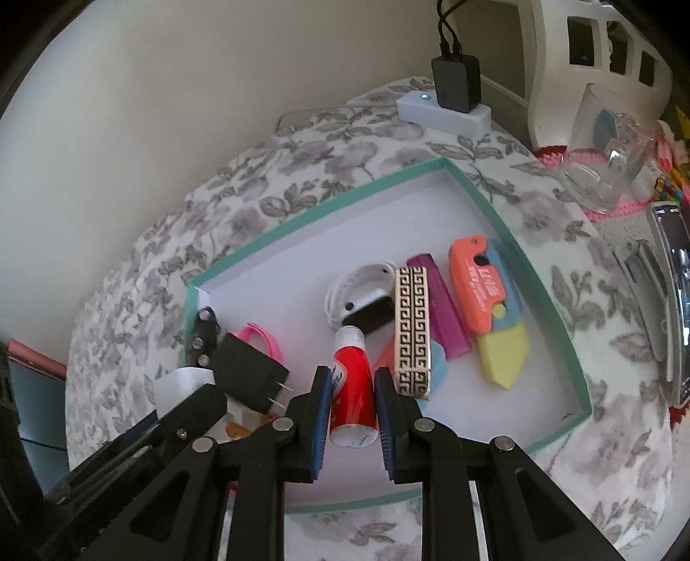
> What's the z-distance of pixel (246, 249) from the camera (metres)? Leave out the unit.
0.244
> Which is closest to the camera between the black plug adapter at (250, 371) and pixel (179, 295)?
black plug adapter at (250, 371)
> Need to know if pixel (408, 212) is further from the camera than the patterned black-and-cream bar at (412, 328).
Yes.
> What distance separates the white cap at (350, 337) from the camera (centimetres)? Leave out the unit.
14.8
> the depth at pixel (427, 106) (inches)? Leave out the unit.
9.5
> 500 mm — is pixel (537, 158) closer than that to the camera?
Yes.
